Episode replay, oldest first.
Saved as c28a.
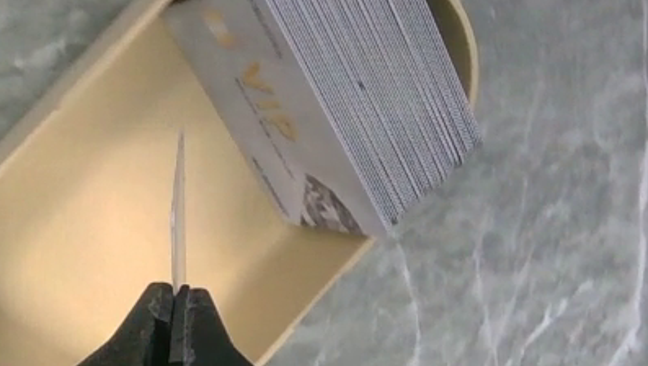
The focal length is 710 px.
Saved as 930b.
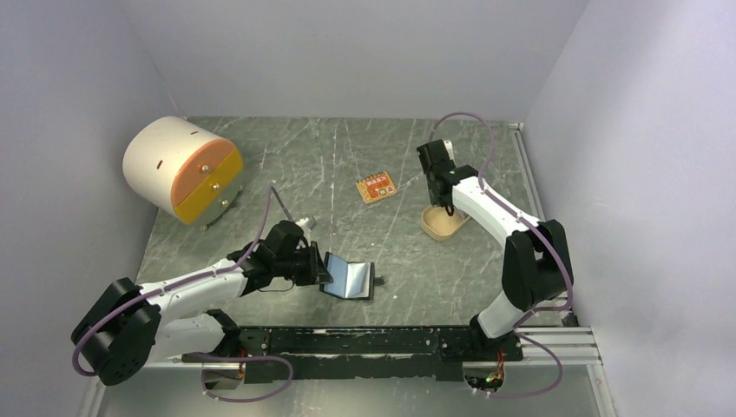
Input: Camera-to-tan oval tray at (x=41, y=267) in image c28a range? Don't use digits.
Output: twenty-two centimetres
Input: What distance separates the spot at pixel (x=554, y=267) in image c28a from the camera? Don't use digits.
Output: thirty-three centimetres
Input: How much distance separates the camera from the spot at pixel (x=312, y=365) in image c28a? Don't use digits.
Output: twenty-eight centimetres
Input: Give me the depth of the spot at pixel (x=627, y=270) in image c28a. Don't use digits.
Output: thirty-five centimetres
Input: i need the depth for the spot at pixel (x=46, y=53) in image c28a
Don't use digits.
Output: twenty-one centimetres
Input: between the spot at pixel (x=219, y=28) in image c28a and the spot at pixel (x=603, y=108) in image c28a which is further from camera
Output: the spot at pixel (x=603, y=108) in image c28a
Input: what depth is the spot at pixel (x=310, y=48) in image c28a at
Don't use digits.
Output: nineteen centimetres
